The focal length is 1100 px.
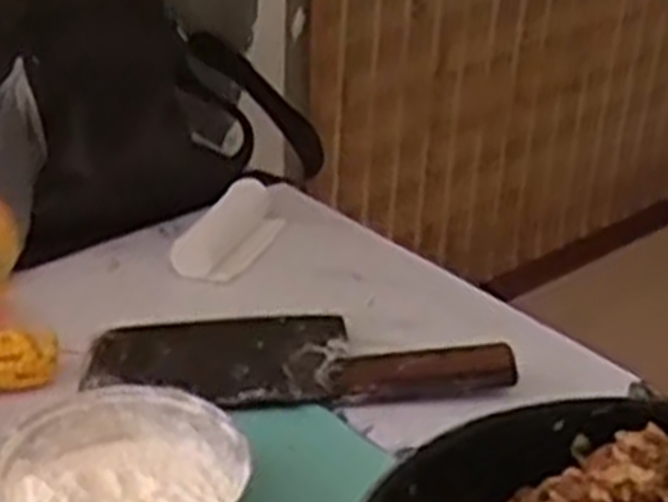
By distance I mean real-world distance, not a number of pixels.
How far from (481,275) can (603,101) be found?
360 millimetres

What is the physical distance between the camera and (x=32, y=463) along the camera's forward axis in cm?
63.1

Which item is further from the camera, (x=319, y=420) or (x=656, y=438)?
(x=319, y=420)

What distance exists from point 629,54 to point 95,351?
1484 mm

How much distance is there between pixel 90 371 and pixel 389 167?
100.9 cm

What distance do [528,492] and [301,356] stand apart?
0.241 m

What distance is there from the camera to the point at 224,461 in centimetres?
64.1

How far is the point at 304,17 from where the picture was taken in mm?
1263

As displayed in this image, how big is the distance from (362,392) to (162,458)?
15.7cm

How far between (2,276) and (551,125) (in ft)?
4.125

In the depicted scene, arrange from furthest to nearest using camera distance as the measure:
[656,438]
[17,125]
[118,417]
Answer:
[17,125]
[118,417]
[656,438]

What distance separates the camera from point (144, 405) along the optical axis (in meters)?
0.671

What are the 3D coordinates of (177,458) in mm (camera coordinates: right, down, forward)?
(-94, 125, 650)

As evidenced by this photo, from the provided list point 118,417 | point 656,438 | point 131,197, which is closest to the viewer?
point 656,438

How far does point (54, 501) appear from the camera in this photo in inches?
22.72

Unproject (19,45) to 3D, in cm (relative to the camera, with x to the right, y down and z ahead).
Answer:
(-26.5, -17.4, 90.8)

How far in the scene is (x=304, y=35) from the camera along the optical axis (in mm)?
1278

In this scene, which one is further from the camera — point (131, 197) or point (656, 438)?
point (131, 197)

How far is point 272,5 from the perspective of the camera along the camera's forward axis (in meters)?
1.208

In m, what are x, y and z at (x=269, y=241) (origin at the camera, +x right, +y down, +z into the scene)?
(-0.058, -0.008, 0.979)

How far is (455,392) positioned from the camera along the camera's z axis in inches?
29.24

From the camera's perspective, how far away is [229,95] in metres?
1.154
